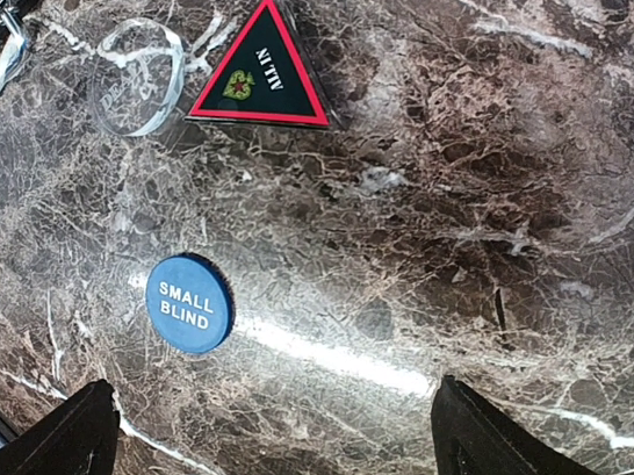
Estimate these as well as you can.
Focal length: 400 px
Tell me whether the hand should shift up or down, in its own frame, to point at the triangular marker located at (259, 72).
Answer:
You'd move up.
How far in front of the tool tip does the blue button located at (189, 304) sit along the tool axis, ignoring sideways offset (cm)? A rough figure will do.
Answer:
8cm from the fingertips.
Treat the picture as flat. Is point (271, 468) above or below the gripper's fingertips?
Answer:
Point (271, 468) appears below the gripper's fingertips in the picture.
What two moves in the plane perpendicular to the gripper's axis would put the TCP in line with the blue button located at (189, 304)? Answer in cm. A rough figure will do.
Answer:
The gripper should go 4cm left and 3cm down.
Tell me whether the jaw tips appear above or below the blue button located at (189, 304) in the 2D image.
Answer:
The jaw tips appear below the blue button located at (189, 304) in the 2D image.
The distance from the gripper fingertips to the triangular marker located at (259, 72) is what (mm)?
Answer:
Around 119mm to the triangular marker located at (259, 72).
